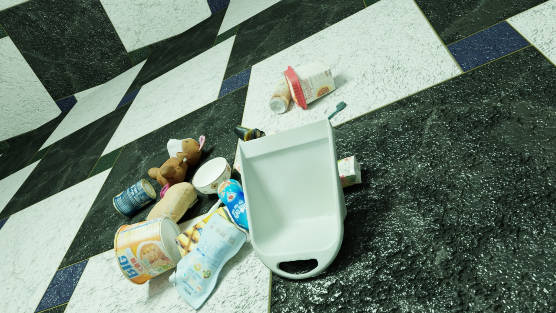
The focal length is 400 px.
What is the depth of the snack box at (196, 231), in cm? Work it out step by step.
Edges: (178, 248), (227, 213)
Actual size ≈ 14.2 cm
Apparent size = √((227 − 178)² + (248 − 213)²) = 60 px
Depth = focal length × actual size ÷ apparent size = 400 × 14.2 ÷ 60 = 94.7 cm
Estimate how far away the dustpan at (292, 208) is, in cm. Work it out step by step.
Edges: (283, 131), (307, 277)
Actual size ≈ 28.9 cm
Apparent size = √((307 − 283)² + (277 − 131)²) = 148 px
Depth = focal length × actual size ÷ apparent size = 400 × 28.9 ÷ 148 = 78.1 cm
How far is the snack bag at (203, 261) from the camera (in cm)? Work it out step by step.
Edges: (233, 223), (181, 296)
Actual size ≈ 19.7 cm
Apparent size = √((233 − 181)² + (296 − 223)²) = 90 px
Depth = focal length × actual size ÷ apparent size = 400 × 19.7 ÷ 90 = 87.6 cm
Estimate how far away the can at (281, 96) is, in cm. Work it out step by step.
Edges: (285, 78), (272, 110)
Actual size ≈ 11.0 cm
Apparent size = √((285 − 272)² + (110 − 78)²) = 35 px
Depth = focal length × actual size ÷ apparent size = 400 × 11.0 ÷ 35 = 125.7 cm
